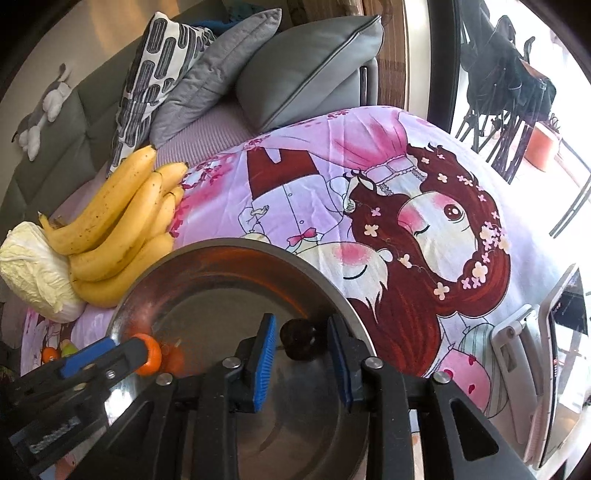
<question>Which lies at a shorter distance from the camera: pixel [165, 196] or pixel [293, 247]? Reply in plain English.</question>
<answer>pixel [293, 247]</answer>
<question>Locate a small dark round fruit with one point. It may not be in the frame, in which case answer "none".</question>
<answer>[297, 341]</answer>
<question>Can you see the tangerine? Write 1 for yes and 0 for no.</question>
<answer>1</answer>
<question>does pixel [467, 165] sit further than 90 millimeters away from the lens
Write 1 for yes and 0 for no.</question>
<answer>1</answer>
